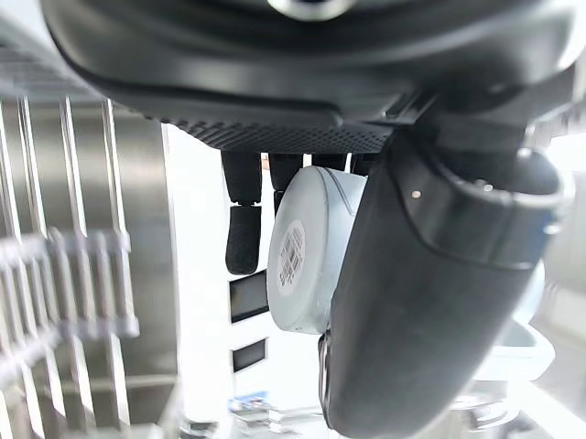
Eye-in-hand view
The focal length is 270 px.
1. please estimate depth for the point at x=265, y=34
4.3 centimetres
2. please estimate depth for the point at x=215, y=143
9.0 centimetres
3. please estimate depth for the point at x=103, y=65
4.7 centimetres
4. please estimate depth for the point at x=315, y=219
9.4 centimetres
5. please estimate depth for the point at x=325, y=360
7.7 centimetres
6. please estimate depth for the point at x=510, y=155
5.1 centimetres
